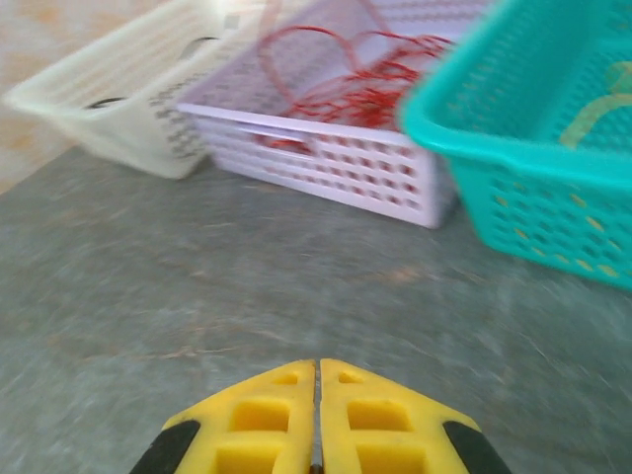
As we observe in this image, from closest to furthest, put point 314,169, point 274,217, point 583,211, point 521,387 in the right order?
point 583,211 < point 521,387 < point 314,169 < point 274,217

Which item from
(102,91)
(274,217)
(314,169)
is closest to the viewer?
(314,169)

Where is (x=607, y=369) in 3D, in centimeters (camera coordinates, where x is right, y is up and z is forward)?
(13.7, -6.5, 18.2)

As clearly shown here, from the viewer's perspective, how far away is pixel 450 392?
0.194 meters

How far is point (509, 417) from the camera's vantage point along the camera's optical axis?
18.0cm

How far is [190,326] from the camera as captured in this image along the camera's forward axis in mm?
269

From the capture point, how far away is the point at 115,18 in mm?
622

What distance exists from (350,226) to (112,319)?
19.6 cm

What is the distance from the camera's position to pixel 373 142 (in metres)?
0.232

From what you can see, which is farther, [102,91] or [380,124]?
[102,91]

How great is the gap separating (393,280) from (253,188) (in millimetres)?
174

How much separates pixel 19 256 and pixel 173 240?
0.187 meters

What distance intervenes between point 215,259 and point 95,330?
104 millimetres

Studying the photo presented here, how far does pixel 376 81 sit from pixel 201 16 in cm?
33.7

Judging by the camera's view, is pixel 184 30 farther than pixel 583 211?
Yes

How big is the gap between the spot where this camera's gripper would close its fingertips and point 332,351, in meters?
0.138

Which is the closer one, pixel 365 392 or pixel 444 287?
pixel 365 392

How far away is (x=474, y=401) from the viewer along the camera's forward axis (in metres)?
0.188

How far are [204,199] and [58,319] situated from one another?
0.156 metres

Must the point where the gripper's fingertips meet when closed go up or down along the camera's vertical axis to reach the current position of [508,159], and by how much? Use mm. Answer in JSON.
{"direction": "up", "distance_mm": 64}

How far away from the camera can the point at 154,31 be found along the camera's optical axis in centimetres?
54.5

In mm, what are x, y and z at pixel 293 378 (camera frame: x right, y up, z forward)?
(-6, -30, 81)

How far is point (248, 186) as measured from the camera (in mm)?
368

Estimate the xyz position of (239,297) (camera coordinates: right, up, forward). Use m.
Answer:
(-0.057, -0.045, 0.275)

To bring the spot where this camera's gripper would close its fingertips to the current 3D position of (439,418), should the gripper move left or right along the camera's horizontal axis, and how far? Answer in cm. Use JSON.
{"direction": "right", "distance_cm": 2.0}

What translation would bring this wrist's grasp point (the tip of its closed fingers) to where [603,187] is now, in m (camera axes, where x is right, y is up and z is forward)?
(0.096, 0.051, 0.036)

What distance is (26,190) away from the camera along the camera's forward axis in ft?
1.636
